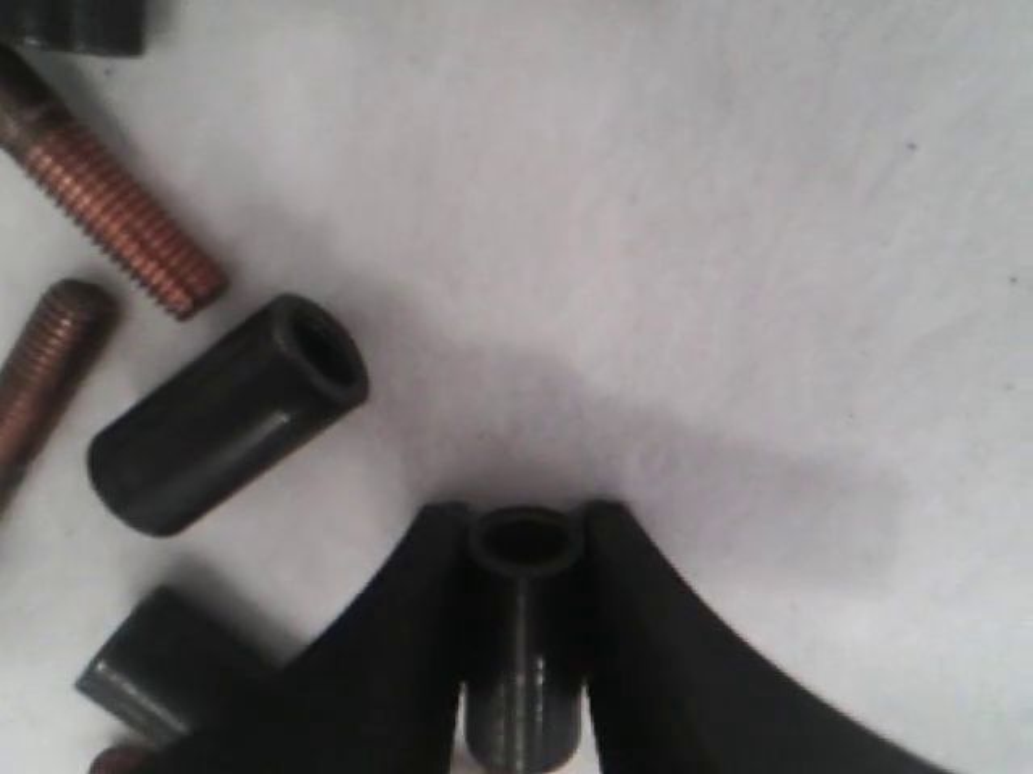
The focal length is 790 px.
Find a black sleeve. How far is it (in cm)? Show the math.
Position in the image: (526, 679)
Endpoints: (468, 640), (583, 640)
Size in the image = 583 − 468 = 115 px
Actual size ≈ 1.5 cm
Depth = focal length × actual size ÷ size in the image = 790 × 1.5 ÷ 115 = 10.3 cm
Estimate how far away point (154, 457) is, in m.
0.101
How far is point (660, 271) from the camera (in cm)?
10.6
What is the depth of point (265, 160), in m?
0.111
